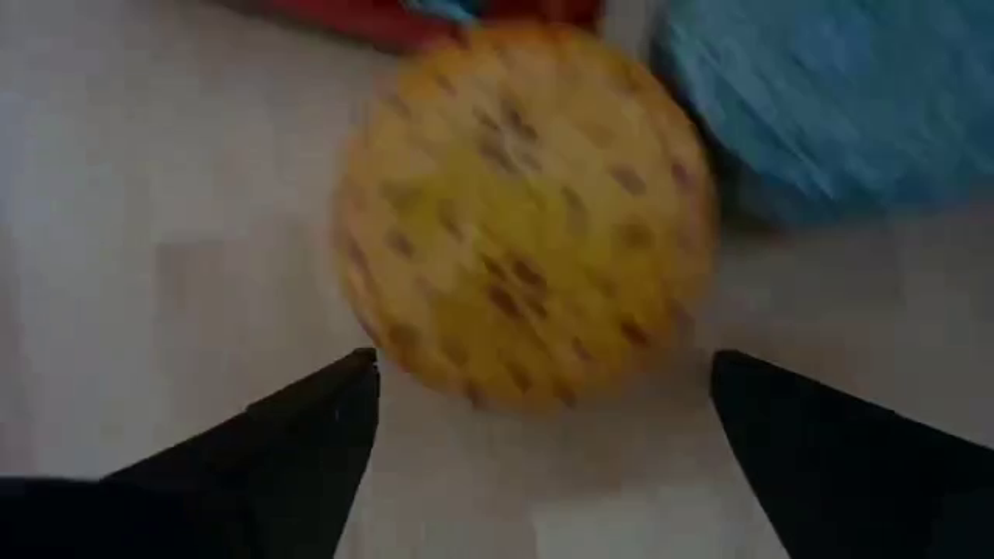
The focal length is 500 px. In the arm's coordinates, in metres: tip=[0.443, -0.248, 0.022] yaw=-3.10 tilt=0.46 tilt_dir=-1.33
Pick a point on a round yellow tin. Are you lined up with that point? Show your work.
Round yellow tin: at (525, 210)
Going straight down, the gripper lands at: (547, 371)
Error right in the image ≈ -0.002 m
Error up in the image ≈ 0.026 m
Image right, in the arm's axes = (cos(yaw), sin(yaw)) = (cos(-3.10), sin(-3.10)) = (-0.999, -0.042)
Image up, in the arm's axes = (-sin(yaw), cos(yaw)) = (0.042, -0.999)
Move = error right × image right + error up × image up = -0.002 × (-0.999, -0.042) + 0.026 × (0.042, -0.999) = (0.003, -0.026) m
Goal = tip + move = (0.443, -0.248) + (0.003, -0.026) = (0.446, -0.274) m
Length of the move = √(0.003² + (-0.026)²) = 0.026 m
Lined up (within 0.02 m)? 0.026 ≥ 0.02, so no
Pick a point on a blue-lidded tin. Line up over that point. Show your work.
Blue-lidded tin: at (841, 93)
Going straight down, the gripper lands at: (547, 371)
Error right in the image ≈ 0.042 m
Error up in the image ≈ 0.040 m
Image right, in the arm's axes = (cos(yaw), sin(yaw)) = (cos(-3.10), sin(-3.10)) = (-0.999, -0.042)
Image up, in the arm's axes = (-sin(yaw), cos(yaw)) = (0.042, -0.999)
Move = error right × image right + error up × image up = 0.042 × (-0.999, -0.042) + 0.040 × (0.042, -0.999) = (-0.040, -0.042) m
Goal = tip + move = (0.443, -0.248) + (-0.040, -0.042) = (0.403, -0.290) m
Length of the move = √((-0.040)² + (-0.042)²) = 0.058 m
Lined up to begin with (within 0.02 m)? 0.058 ≥ 0.02, so no
